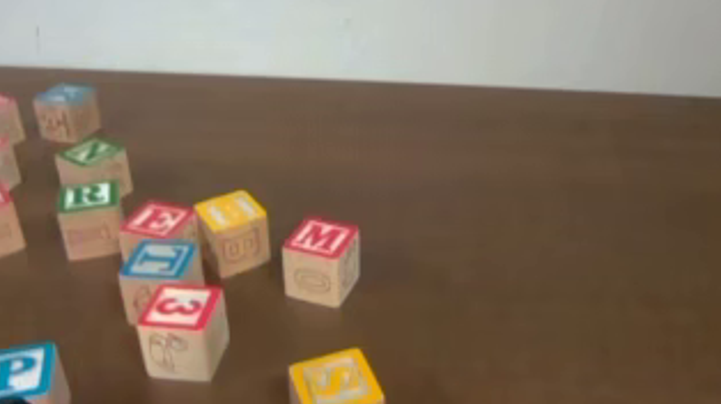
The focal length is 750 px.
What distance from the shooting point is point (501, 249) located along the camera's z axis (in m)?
0.425

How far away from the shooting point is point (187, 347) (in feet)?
1.088

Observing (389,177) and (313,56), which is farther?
(313,56)

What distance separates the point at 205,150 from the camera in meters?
0.531

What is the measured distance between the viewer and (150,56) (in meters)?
0.646

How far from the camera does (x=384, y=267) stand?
0.412m

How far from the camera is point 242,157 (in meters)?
0.520

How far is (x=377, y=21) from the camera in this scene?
604 mm

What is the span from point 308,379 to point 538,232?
0.195m

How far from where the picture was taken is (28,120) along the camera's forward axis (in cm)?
57.3

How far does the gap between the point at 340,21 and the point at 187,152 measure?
0.571ft

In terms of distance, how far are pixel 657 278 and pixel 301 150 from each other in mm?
254

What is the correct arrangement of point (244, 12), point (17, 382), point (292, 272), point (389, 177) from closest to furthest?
point (17, 382) → point (292, 272) → point (389, 177) → point (244, 12)

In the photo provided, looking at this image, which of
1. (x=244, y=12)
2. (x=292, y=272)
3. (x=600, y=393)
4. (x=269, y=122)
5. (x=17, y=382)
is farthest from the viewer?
(x=244, y=12)

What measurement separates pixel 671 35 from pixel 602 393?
36.4 cm

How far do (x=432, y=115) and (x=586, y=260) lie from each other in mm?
204

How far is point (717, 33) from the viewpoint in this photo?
575 millimetres

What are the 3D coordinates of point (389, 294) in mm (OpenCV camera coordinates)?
(16, 48, 392)

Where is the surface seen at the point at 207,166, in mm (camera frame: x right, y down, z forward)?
(-102, -25, 511)

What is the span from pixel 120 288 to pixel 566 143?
1.043ft

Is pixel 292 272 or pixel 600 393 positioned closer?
pixel 600 393

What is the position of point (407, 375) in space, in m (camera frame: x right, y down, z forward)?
(0.022, 0.078, 0.341)

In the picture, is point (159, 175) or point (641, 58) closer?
point (159, 175)
